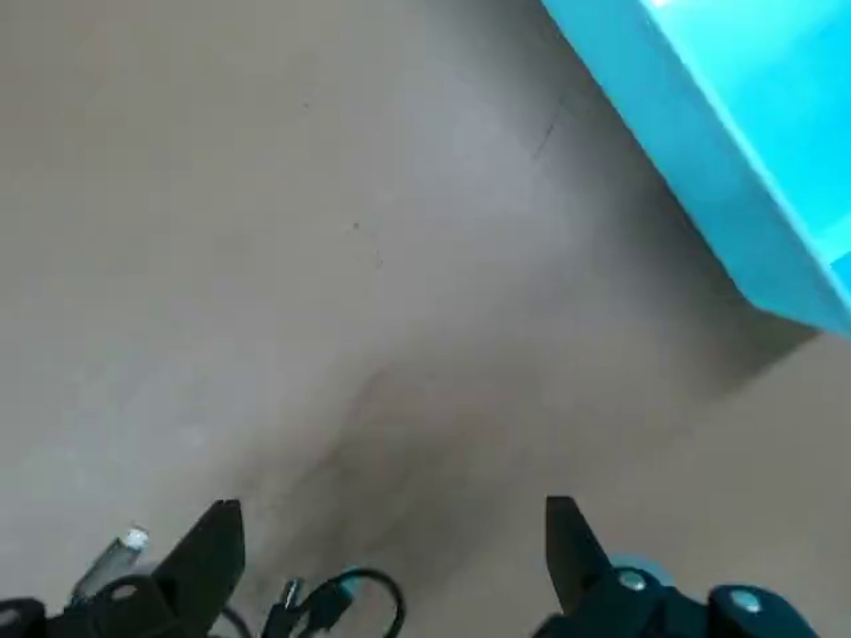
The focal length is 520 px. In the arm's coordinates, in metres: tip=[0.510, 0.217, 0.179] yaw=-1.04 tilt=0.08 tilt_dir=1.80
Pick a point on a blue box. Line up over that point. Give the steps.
Blue box: pixel (704, 120)
Spot straight below the gripper: (433, 383)
Error right in the picture ≈ 0.123 m
Error up in the picture ≈ 0.134 m
Picture right, in the arm's axes = (cos(yaw), sin(yaw)) = (cos(-1.04), sin(-1.04)) = (0.506, -0.862)
Picture up, in the arm's axes = (-sin(yaw), cos(yaw)) = (0.862, 0.506)
Move = error right · picture right + error up · picture up = 0.123 · (0.506, -0.862) + 0.134 · (0.862, 0.506) = (0.178, -0.038) m
Goal = tip + move = (0.510, 0.217) + (0.178, -0.038) = (0.688, 0.179) m
Distance to move = √(0.178² + (-0.038)²) = 0.182 m
Lined up to begin with (within 0.02 m)? 0.182 ≥ 0.02, so no
